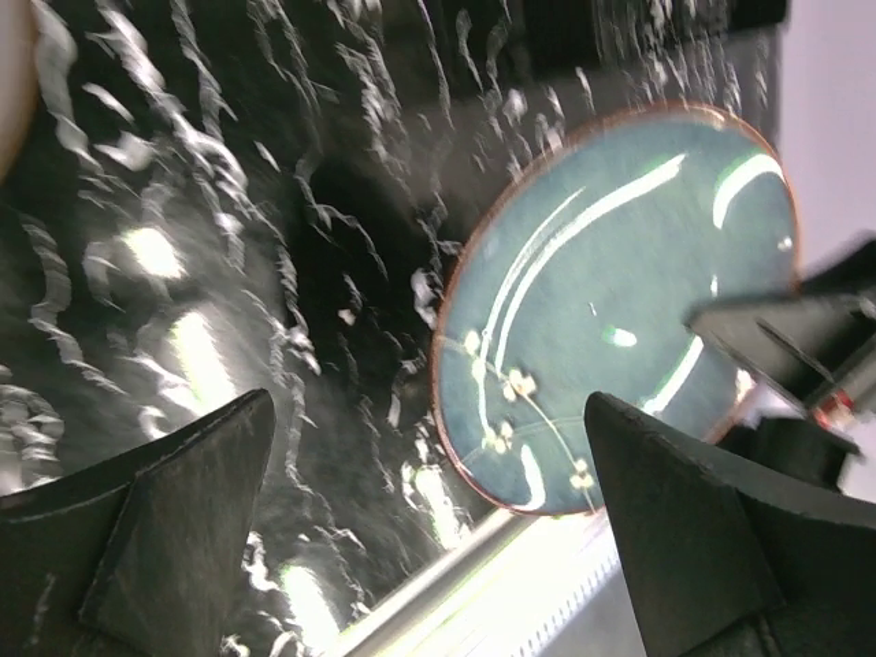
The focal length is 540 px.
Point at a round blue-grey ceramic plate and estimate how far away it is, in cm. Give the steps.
Position in the image: (661, 215)
Edges: (440, 428), (786, 185)
Size in the image = sqrt((786 - 440)^2 + (428 - 185)^2) = 423 px
Real size: about 20.4 cm
Distance from the camera = focal length * real size / size in the image = 540 * 20.4 / 423 = 26.0 cm
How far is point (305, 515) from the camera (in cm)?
31.2
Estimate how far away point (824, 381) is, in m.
0.285
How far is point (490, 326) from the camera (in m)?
0.226
